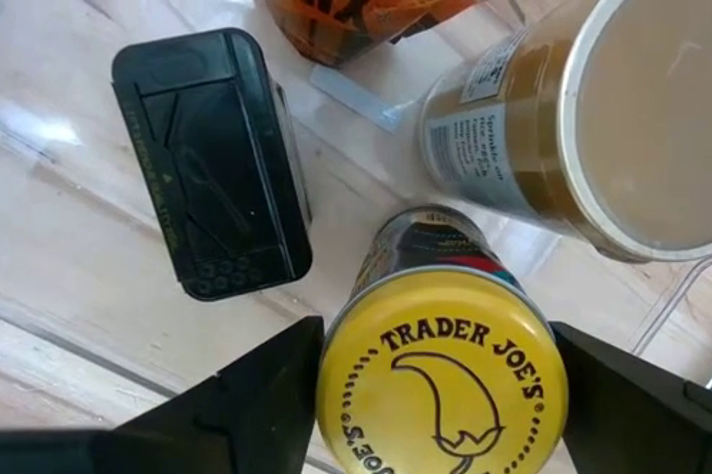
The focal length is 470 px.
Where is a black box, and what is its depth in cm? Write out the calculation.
Location: (212, 163)
Edge pixels: (184, 35), (248, 292)
Size in pixels = sqrt((248 - 184)^2 + (292 - 35)^2) = 265 px
Physical size ≈ 5.7 cm
Distance = focal length * physical size / size in pixels = 470 * 5.7 / 265 = 10.1 cm
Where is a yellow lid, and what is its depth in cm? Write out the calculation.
Location: (443, 394)
Edge pixels: (318, 390), (566, 390)
Size in pixels = 566 - 318 = 248 px
Physical size ≈ 4.6 cm
Distance = focal length * physical size / size in pixels = 470 * 4.6 / 248 = 8.7 cm
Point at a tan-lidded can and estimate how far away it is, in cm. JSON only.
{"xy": [678, 116], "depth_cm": 8.6}
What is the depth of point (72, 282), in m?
0.18
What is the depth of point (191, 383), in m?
0.20
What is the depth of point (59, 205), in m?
0.18
